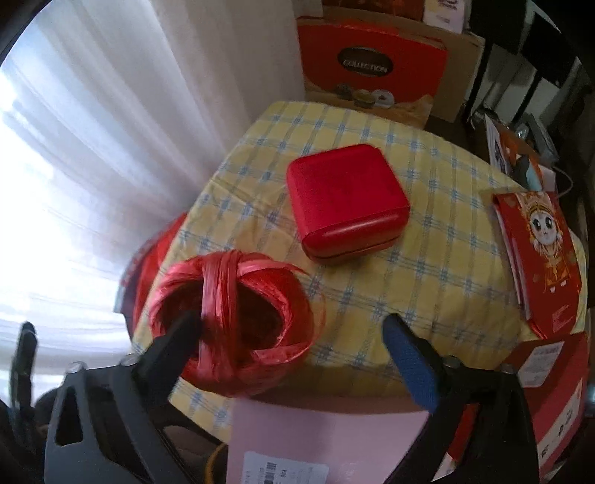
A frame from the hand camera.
Query: I'd like the distance from the camera to the spot at <444, 397>. Report lengths in cm. Say it as you would aloud.
Result: five centimetres
Query: I'd like the distance from the camera to the spot at <154, 363>. Report lengths in cm. Say it as you would aloud.
Result: six centimetres
Query: I'd like the distance from the camera to the spot at <418, 365>. Report lengths in cm. Say it as you would aloud.
Result: seven centimetres
Query: I'd like the distance from the camera to the spot at <404, 362>. Report lengths in cm. Say it as you would aloud.
Result: eight centimetres
Query: I'd like the distance from the camera to the spot at <159, 387>. Report lengths in cm. Say it as you would aloud.
Result: six centimetres
Query: I'd like the distance from the camera to the spot at <171, 365>. Report lengths in cm. Say it as you would aloud.
Result: seven centimetres
Query: Give an estimate of the distance between the spot at <154, 363> and the spot at <418, 365>. Report lengths in cm. Say it as you would aloud.
Result: ten centimetres
Query: How far from the spot at <404, 362> is the spot at <159, 387> (cm)? Say it as you would aloud.
Result: ten centimetres
